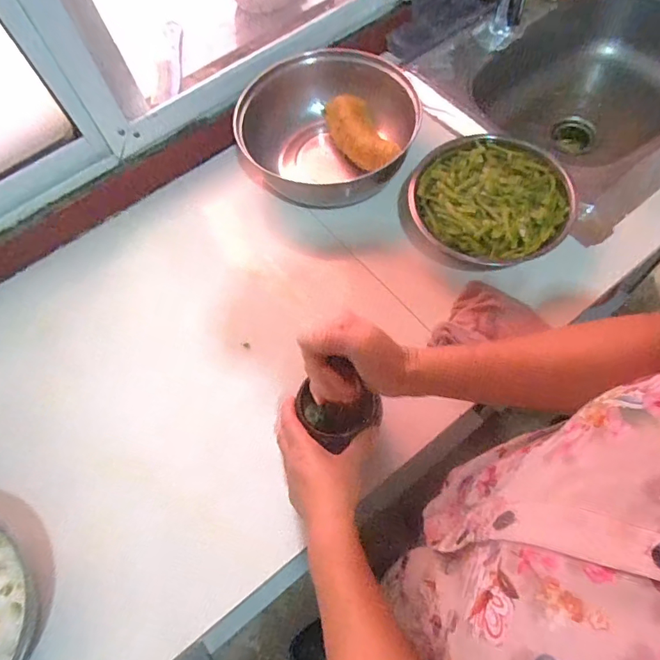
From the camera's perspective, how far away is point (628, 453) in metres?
0.198

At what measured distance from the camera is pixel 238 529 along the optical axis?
526mm

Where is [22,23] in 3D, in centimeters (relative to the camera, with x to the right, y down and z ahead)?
(-34.9, -34.7, 56.5)

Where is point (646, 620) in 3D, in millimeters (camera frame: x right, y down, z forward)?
(110, 101, 145)

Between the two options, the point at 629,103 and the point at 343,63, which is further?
the point at 629,103

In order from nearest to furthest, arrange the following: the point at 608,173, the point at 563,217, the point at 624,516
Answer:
the point at 624,516 < the point at 563,217 < the point at 608,173

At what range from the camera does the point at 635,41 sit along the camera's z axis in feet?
3.028

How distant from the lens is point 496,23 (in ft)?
2.886

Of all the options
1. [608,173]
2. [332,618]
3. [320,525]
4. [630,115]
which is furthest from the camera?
[630,115]

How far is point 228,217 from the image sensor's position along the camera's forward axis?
2.434 feet

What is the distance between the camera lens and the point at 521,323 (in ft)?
1.882

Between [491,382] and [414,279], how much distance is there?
298mm

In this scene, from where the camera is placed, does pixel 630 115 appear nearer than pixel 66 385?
No

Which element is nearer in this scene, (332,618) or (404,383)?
(332,618)

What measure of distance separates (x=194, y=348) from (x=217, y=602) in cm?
31.7

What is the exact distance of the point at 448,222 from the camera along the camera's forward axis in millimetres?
620

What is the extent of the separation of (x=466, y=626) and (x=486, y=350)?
228mm

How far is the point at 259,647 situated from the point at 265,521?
0.844 meters

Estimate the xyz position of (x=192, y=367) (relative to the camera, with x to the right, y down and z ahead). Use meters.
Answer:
(-0.184, 0.053, 0.621)

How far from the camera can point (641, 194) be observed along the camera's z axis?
26.17 inches

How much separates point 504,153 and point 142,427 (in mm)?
629

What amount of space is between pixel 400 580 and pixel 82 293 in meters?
0.626

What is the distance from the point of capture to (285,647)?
3.690 feet
